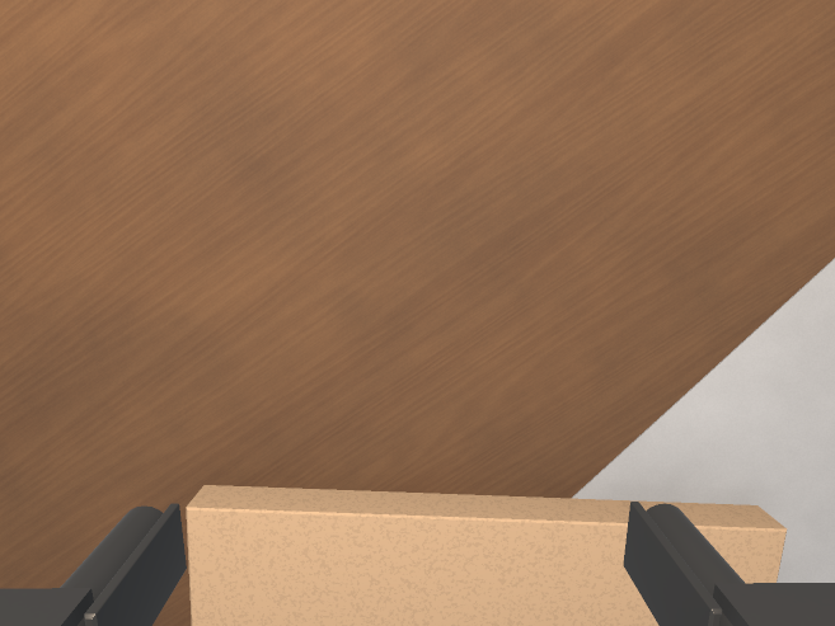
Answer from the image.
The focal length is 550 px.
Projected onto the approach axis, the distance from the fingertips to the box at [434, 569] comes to 9.1 cm.
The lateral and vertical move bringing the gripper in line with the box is 1.0 cm right and 7.7 cm down.
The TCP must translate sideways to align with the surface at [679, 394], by 11.2 cm right.
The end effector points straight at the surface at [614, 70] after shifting 7.7 cm right and 11.1 cm up.
